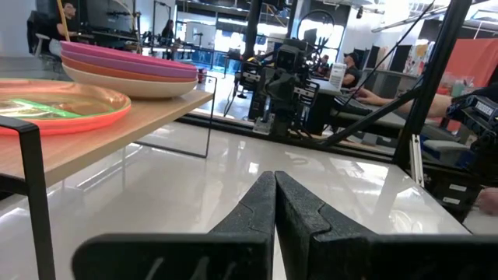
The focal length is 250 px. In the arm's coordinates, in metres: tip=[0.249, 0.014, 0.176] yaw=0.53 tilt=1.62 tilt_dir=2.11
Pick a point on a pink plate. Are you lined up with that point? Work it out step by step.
Pink plate: at (128, 66)
Where the gripper would land, going straight down: below the picture
Gap right in the picture ≈ -0.172 m
Gap up in the picture ≈ 0.235 m
Picture right, in the arm's axes = (cos(yaw), sin(yaw)) = (cos(0.53), sin(0.53)) = (0.863, 0.506)
Picture up, in the arm's axes = (-sin(yaw), cos(yaw)) = (-0.506, 0.863)
Move = gap right * picture right + gap up * picture up = -0.172 * (0.863, 0.506) + 0.235 * (-0.506, 0.863) = (-0.267, 0.116) m
New position = tip + move = (0.249, 0.014) + (-0.267, 0.116) = (-0.018, 0.130) m
Length of the move = sqrt((-0.267)^2 + 0.116^2) = 0.291 m
Lined up (within 0.02 m)? 0.291 >= 0.02, so no
